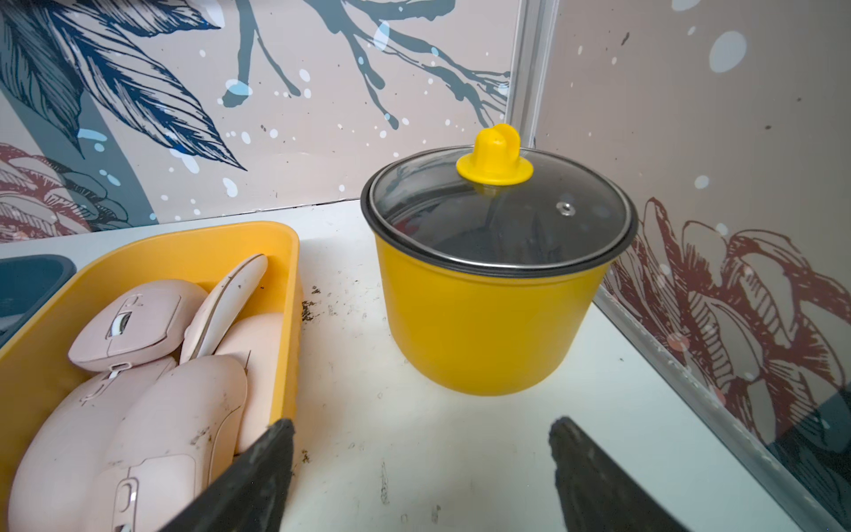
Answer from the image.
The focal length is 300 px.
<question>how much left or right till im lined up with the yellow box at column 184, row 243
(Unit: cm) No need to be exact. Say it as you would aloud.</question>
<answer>left by twenty-two centimetres</answer>
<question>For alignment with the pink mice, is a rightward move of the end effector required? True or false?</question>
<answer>false</answer>
